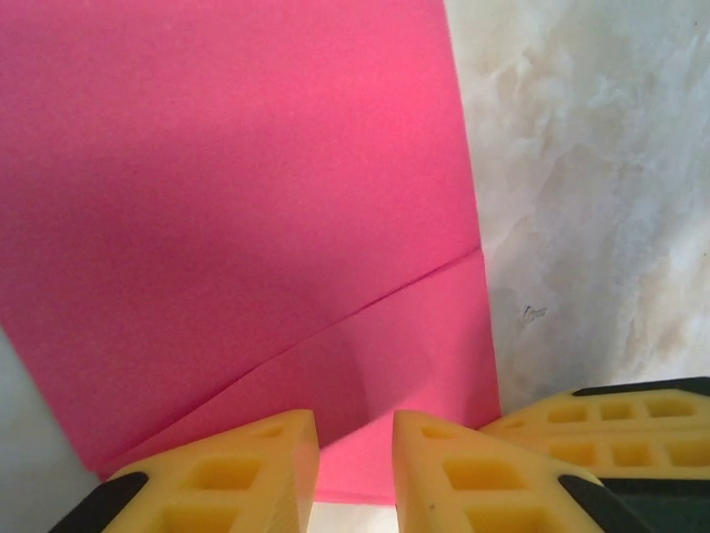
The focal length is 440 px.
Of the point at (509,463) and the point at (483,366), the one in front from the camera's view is the point at (509,463).
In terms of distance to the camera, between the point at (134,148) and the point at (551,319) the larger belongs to the point at (551,319).
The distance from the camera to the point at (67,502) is 0.068 m.
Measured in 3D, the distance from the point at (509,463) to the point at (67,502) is 0.070 m.
